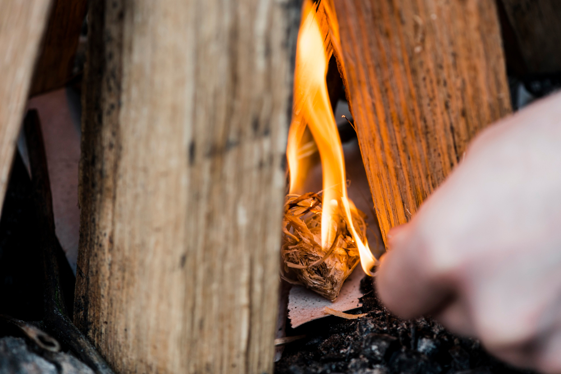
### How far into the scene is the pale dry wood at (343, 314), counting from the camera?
Approximately 16.8 cm.

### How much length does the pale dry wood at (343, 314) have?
1.5 cm.

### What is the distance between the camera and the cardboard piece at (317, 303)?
That's 18.2 cm.

